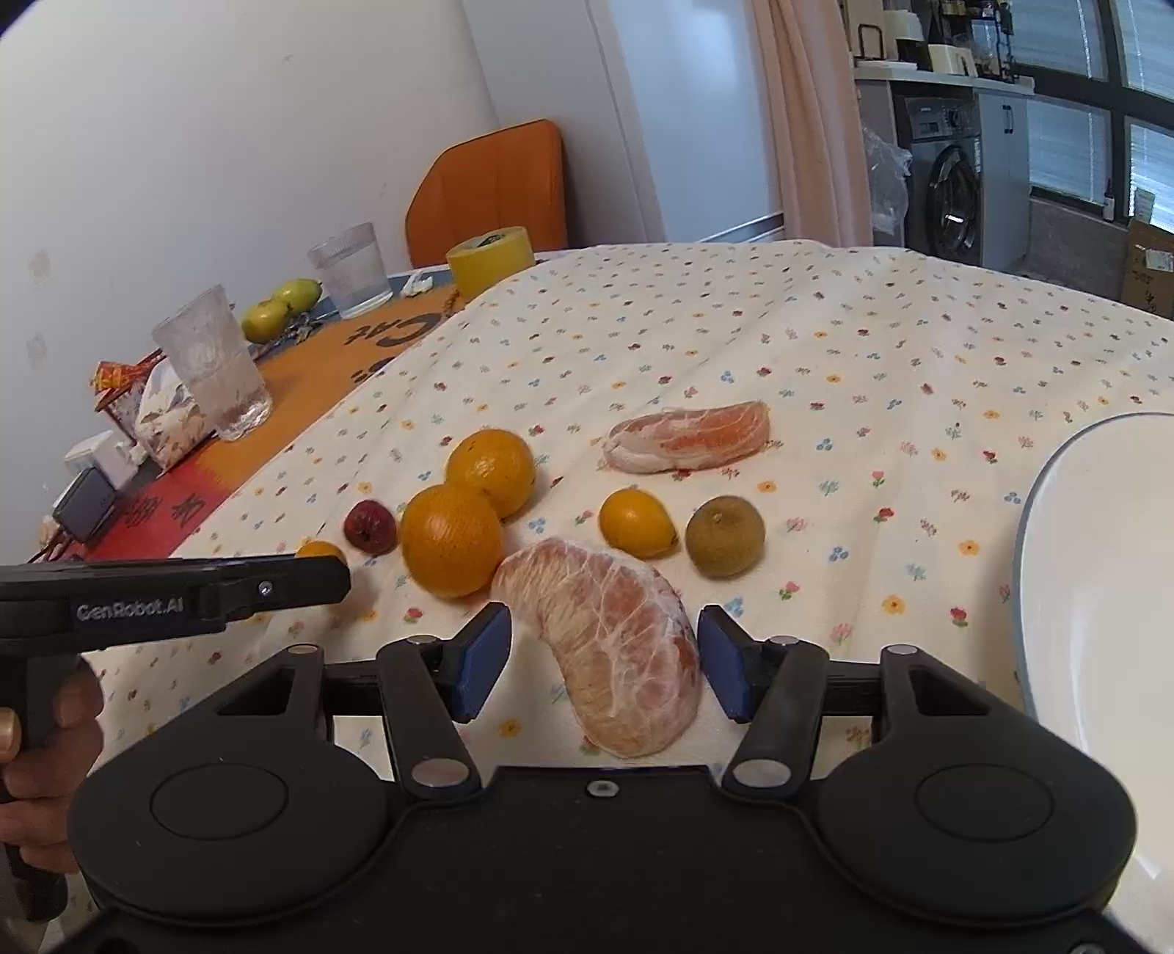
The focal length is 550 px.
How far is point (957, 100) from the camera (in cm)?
112.1
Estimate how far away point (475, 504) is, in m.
0.194
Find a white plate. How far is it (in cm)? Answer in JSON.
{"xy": [1056, 528], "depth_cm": 12.1}
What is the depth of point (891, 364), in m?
0.250
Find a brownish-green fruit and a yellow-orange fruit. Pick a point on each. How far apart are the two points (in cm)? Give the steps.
Brownish-green fruit: pixel (726, 536), depth ≈ 17.2 cm
Yellow-orange fruit: pixel (637, 524), depth ≈ 19.0 cm
Difference across the image ≈ 2.7 cm
Depth difference = 19.0 - 17.2 = 1.8 cm
Straight-line distance = √(difference across the image² + depth difference²) = √(2.7² + 1.8²) = 3.2 cm
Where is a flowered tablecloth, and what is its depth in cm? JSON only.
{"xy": [734, 330], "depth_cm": 31.5}
